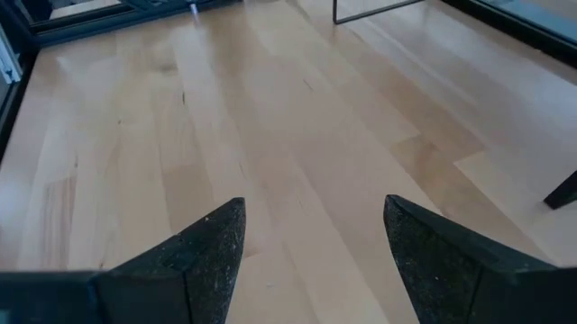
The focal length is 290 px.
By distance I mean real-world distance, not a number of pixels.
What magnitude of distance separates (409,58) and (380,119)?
142mm

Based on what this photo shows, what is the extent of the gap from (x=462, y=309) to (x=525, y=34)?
20.75 inches

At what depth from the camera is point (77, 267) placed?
0.857ft

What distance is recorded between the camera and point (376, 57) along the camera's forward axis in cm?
43.1

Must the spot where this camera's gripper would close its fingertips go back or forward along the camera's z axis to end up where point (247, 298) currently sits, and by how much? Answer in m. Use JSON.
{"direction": "forward", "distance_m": 0.123}

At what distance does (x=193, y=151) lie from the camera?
34.0 centimetres

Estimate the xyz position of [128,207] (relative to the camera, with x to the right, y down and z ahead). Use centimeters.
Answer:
(-16.4, 4.5, 29.8)

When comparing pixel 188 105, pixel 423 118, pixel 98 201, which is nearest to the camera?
pixel 98 201

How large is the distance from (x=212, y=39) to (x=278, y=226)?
1.259 feet

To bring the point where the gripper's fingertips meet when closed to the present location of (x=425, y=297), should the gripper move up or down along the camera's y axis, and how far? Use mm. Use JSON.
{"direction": "down", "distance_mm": 19}

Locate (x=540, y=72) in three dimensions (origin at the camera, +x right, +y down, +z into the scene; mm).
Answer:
(329, -119, 377)

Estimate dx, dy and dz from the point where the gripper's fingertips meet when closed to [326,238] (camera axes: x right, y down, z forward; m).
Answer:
(0.024, 0.048, 0.150)

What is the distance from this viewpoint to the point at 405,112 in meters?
0.351

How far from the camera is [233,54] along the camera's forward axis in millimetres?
471

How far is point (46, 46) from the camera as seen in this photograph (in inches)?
21.48

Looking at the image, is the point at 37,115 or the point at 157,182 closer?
the point at 157,182

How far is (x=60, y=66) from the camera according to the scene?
1.631ft

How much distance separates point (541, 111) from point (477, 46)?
14.7cm

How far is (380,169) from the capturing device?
30.0cm

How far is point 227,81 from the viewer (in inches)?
16.66

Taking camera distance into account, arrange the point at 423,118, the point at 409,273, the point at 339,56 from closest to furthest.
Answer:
1. the point at 409,273
2. the point at 423,118
3. the point at 339,56

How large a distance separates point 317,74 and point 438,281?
37.6 centimetres

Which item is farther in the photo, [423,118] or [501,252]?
[423,118]

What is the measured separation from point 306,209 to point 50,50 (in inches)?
23.02

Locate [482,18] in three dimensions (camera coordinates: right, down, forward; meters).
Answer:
(0.320, -0.239, 0.476)

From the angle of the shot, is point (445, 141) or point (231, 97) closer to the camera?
point (445, 141)

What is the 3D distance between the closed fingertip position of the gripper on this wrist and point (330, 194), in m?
0.181
